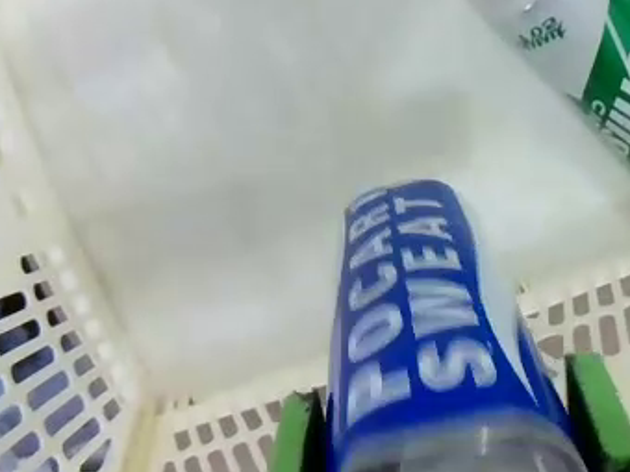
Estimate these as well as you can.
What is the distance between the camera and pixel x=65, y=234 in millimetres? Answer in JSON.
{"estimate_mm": 274}
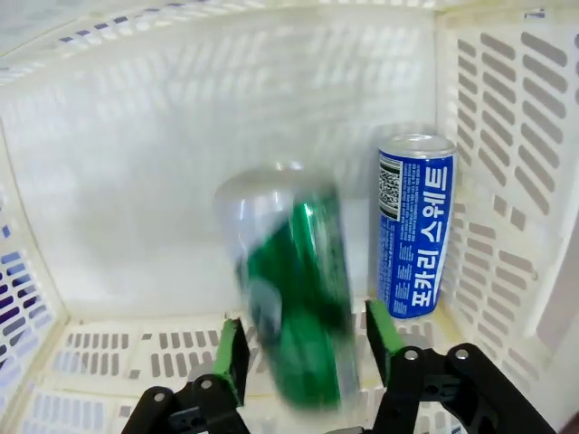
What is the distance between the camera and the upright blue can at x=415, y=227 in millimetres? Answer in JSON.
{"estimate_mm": 211}
